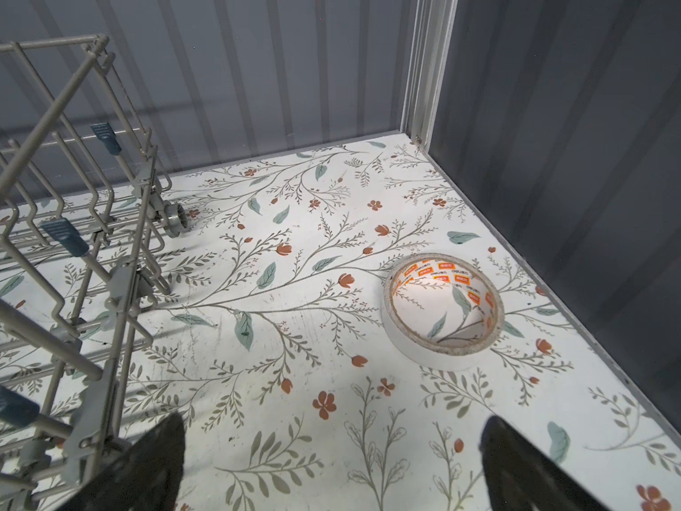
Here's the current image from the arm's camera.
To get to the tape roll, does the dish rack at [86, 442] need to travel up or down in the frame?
up
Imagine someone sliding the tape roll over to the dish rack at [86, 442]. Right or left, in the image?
left
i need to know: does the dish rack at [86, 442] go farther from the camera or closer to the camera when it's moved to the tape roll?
farther
